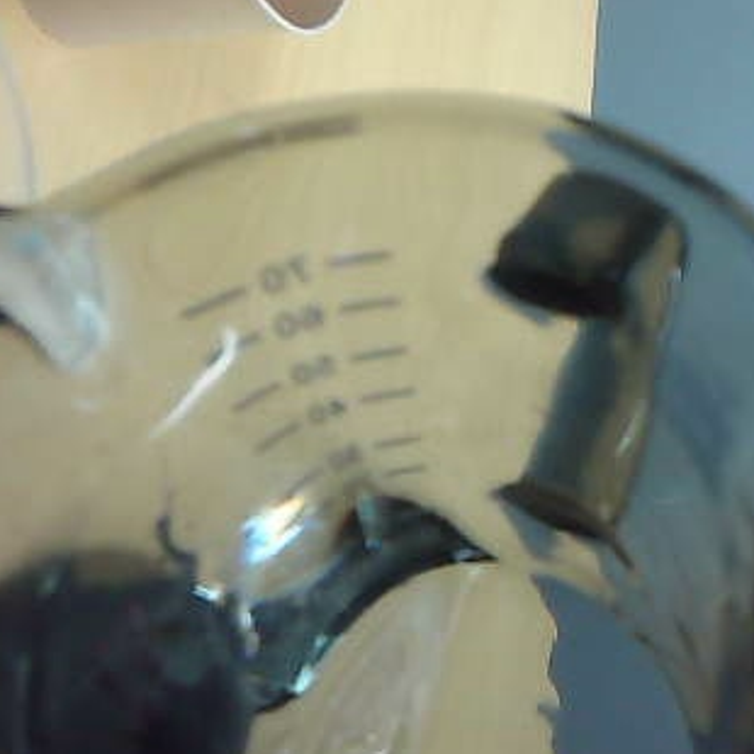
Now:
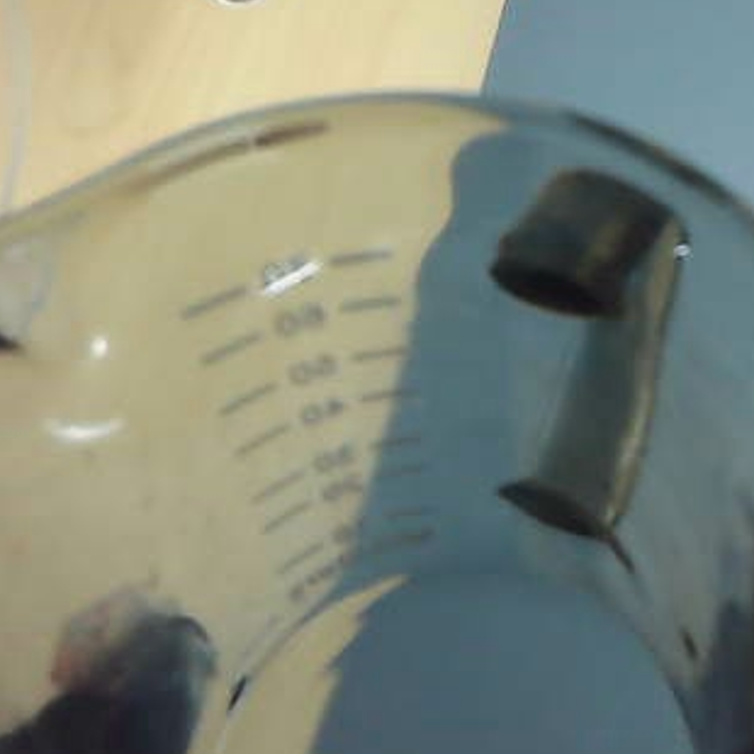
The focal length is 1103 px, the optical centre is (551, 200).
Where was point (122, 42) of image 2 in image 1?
[232, 94]
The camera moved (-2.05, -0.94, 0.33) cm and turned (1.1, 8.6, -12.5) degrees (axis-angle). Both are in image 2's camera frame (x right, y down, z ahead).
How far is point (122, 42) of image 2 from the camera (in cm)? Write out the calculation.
Same point in image 1: (232, 94)
Lens distortion: small
Corrected for the turn = (232, 94) rotated by (-1.1, -8.6, 12.5) degrees = (76, 21)
Parallax in x = 76 − 122 = -46 px
Pixels from centre = 76 − 551 = -475 px
Depth = (focal length × move right − pixels from centre × move ahead) / parallax = (1103 × (-2.05) − (-475) × 0.33) / (-46) = (-2261.15 − (-156.75)) / (-46) = -2104.4 / (-46) = 45.7 cm
